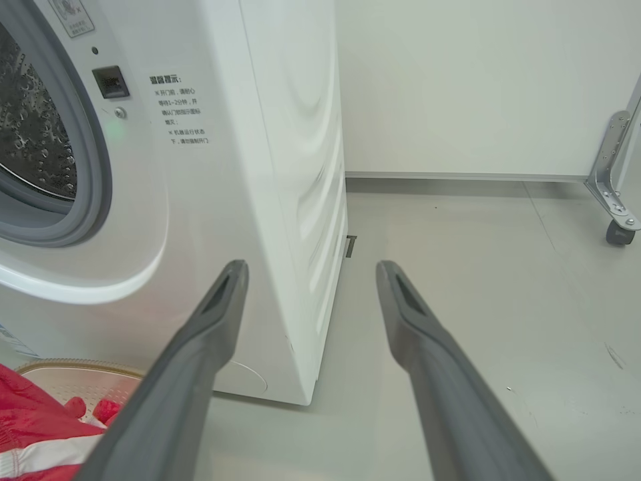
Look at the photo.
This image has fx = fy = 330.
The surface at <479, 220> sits 0.865 m from the camera.
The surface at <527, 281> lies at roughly 0.692 m from the camera.
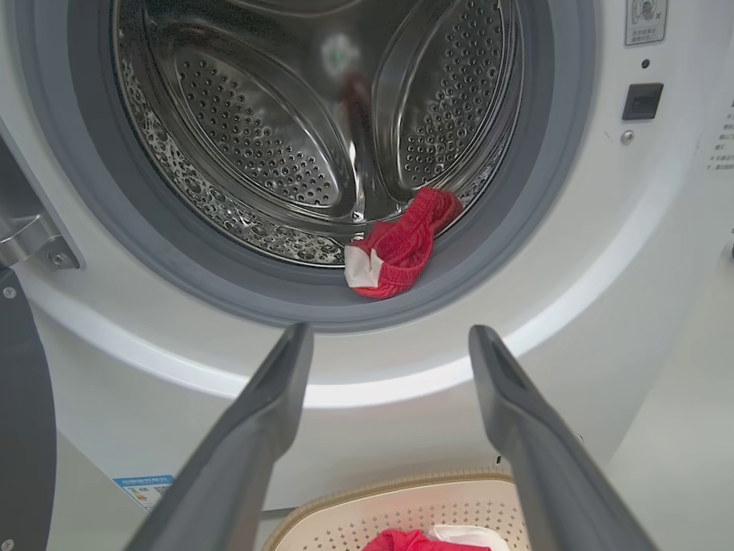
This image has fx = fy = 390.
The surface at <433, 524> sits 0.389 m from the camera.
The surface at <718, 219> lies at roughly 0.263 m from the camera.
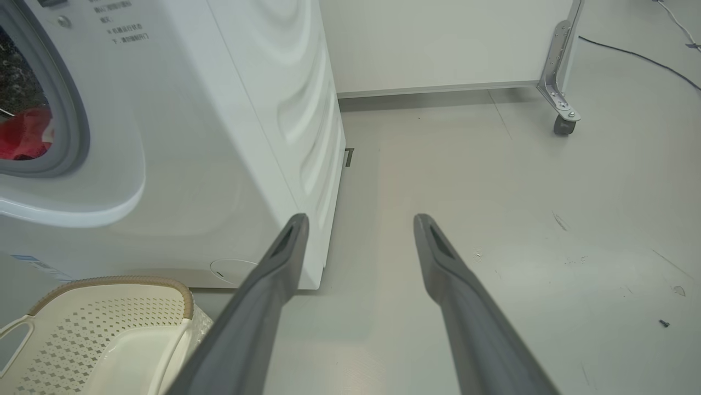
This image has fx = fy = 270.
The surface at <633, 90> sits 0.806 m from the camera.
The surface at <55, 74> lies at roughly 0.227 m from the camera.
